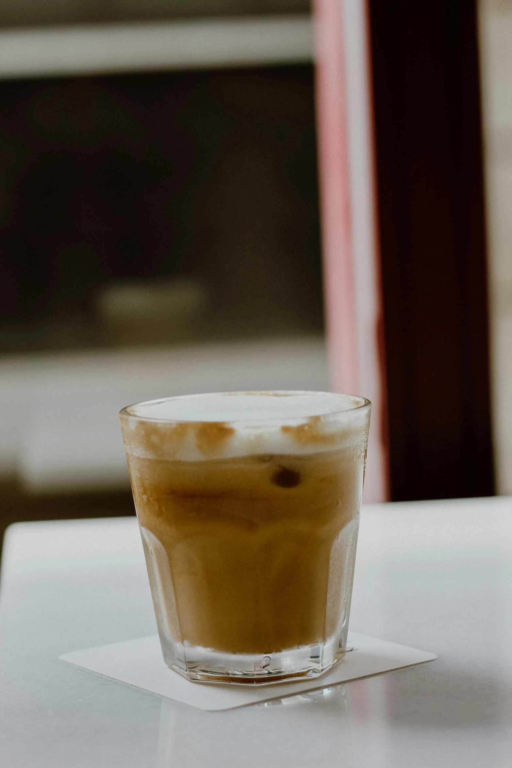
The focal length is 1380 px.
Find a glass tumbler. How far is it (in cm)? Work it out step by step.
Pixel: (249, 527)
Edge pixels: (244, 394), (256, 682)
Span in pixels = sqrt((256 - 244)^2 + (682 - 394)^2) = 288 px
Actual span: about 9.6 cm
Depth = focal length * actual span / span in pixels = 1380 * 9.6 / 288 = 46.0 cm
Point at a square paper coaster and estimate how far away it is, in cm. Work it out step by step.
Pixel: (229, 696)
Edge pixels: (63, 659), (434, 657)
Span in pixels = sqrt((434 - 63)^2 + (659 - 657)^2) = 371 px
Actual span: about 12.7 cm
Depth = focal length * actual span / span in pixels = 1380 * 12.7 / 371 = 47.2 cm
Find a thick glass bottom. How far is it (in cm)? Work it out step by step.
Pixel: (253, 663)
Edge pixels: (168, 664), (343, 655)
Span in pixels = sqrt((343 - 168)^2 + (664 - 655)^2) = 175 px
Actual span: about 5.9 cm
Depth = focal length * actual span / span in pixels = 1380 * 5.9 / 175 = 46.5 cm
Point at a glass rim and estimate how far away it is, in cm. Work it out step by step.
Pixel: (253, 419)
Edge pixels: (119, 412), (370, 403)
Span in pixels = sqrt((370 - 119)^2 + (412 - 403)^2) = 251 px
Actual span: about 8.6 cm
Depth = focal length * actual span / span in pixels = 1380 * 8.6 / 251 = 47.3 cm
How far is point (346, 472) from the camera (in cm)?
47.4
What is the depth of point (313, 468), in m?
0.460
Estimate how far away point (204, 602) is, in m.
0.463
